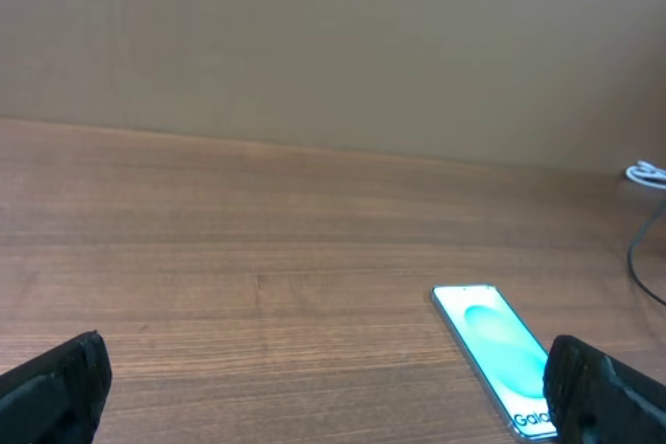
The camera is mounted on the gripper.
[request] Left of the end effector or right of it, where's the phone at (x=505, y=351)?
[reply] Right.
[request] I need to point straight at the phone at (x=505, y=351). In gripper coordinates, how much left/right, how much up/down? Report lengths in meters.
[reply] 0.136 m to the right, 0.194 m down.
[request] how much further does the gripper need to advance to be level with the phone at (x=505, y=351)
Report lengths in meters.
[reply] 0.195 m.
